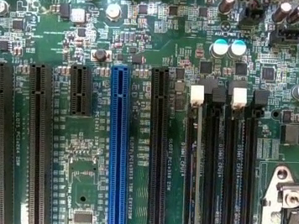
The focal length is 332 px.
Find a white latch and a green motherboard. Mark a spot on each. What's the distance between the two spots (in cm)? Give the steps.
White latch: at (197, 97), depth ≈ 15.8 cm
Green motherboard: at (92, 59), depth ≈ 17.4 cm
Gap in the image plane ≈ 5.9 cm
Depth gap = 17.4 - 15.8 = 1.6 cm
Total distance = √(gap in the image plane² + depth gap²) = √(5.9² + 1.6²) = 6.1 cm
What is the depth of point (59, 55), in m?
0.173
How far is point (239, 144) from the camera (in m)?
0.177
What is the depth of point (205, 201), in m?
0.178
